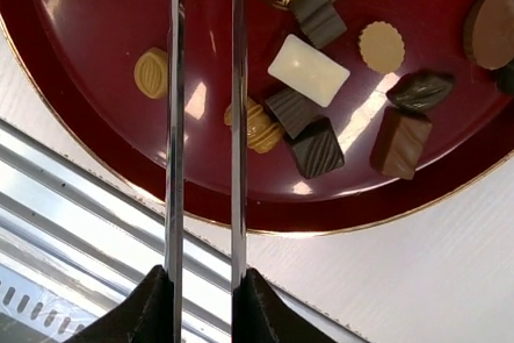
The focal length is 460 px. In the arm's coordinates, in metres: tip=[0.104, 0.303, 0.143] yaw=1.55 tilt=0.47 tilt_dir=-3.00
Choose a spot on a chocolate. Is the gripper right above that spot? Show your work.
Chocolate: pixel (309, 70)
Where the gripper would land: (227, 168)
Error right in the image ≈ 0.040 m
Error up in the image ≈ 0.057 m
Image right, in the arm's axes = (cos(yaw), sin(yaw)) = (cos(1.55), sin(1.55)) = (0.021, 1.000)
Image up, in the arm's axes = (-sin(yaw), cos(yaw)) = (-1.000, 0.021)
Move = error right * image right + error up * image up = 0.040 * (0.021, 1.000) + 0.057 * (-1.000, 0.021) = (-0.056, 0.041) m
Goal = tip + move = (0.104, 0.303) + (-0.056, 0.041) = (0.048, 0.344) m
Length of the move = sqrt((-0.056)^2 + 0.041^2) = 0.069 m
Lined up (within 0.02 m)? 0.069 >= 0.02, so no
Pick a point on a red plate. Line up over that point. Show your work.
Red plate: pixel (73, 15)
Where the gripper would land: (227, 168)
Error right in the image ≈ -0.083 m
Error up in the image ≈ 0.081 m
Image right, in the arm's axes = (cos(yaw), sin(yaw)) = (cos(1.55), sin(1.55)) = (0.021, 1.000)
Image up, in the arm's axes = (-sin(yaw), cos(yaw)) = (-1.000, 0.021)
Move = error right * image right + error up * image up = -0.083 * (0.021, 1.000) + 0.081 * (-1.000, 0.021) = (-0.083, -0.081) m
Goal = tip + move = (0.104, 0.303) + (-0.083, -0.081) = (0.021, 0.222) m
Length of the move = sqrt((-0.083)^2 + (-0.081)^2) = 0.116 m
Lined up before the move (within 0.02 m)? 0.116 >= 0.02, so no
